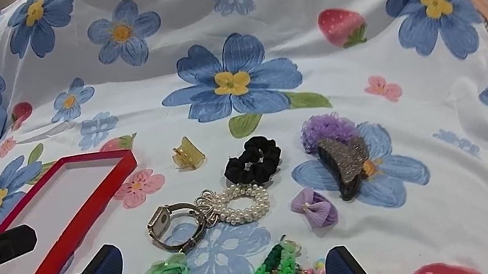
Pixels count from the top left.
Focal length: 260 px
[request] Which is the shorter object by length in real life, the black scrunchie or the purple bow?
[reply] The purple bow
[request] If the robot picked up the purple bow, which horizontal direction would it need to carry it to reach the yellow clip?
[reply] Left
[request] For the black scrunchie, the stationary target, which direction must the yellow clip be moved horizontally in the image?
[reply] Right
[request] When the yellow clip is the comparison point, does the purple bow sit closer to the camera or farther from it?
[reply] Closer
